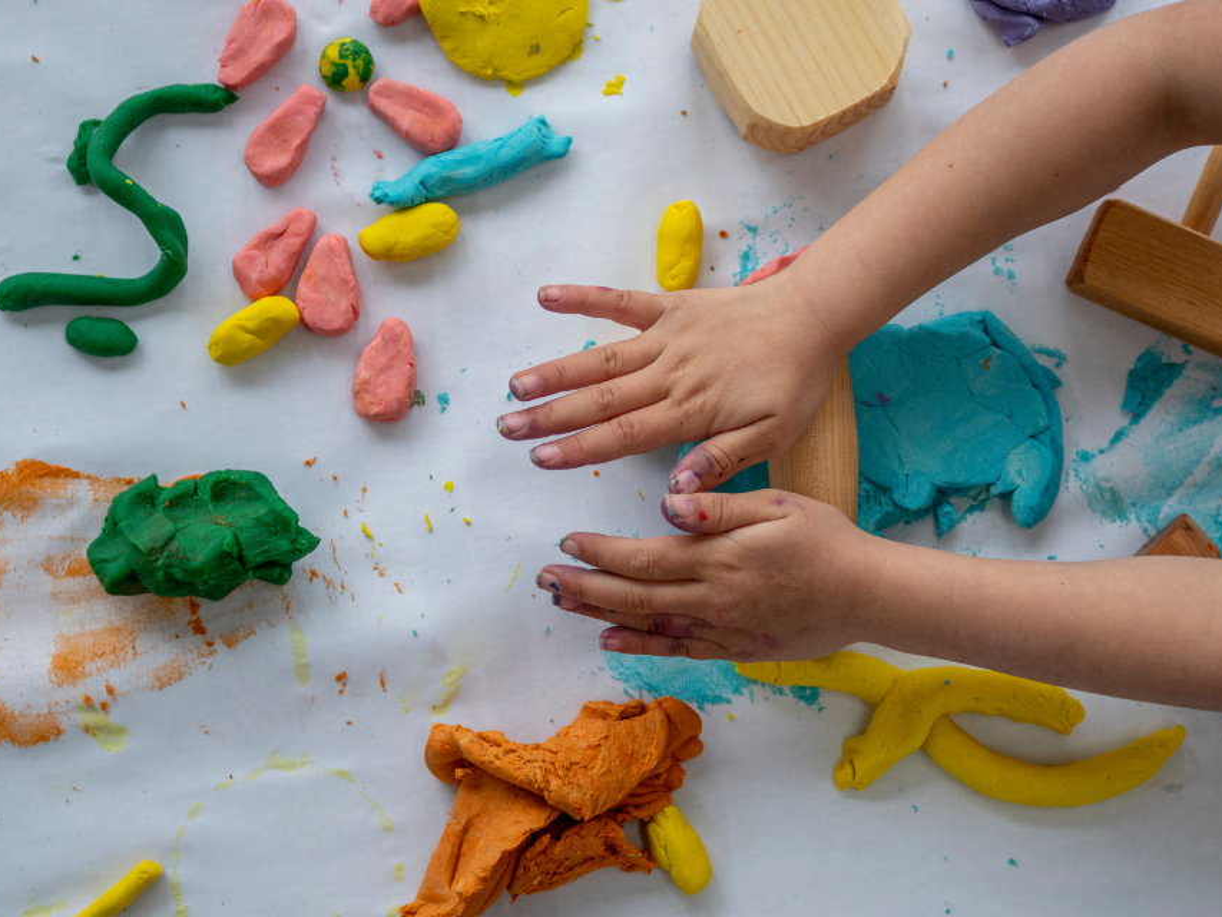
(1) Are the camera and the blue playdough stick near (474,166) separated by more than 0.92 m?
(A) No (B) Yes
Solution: A
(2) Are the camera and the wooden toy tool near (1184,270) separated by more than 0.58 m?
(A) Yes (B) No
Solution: B
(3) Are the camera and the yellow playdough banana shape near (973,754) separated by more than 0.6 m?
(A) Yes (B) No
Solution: B
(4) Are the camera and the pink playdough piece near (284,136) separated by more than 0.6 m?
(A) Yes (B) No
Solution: B
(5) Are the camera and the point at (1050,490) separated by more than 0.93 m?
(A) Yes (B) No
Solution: B
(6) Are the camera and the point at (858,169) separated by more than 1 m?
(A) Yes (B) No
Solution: B
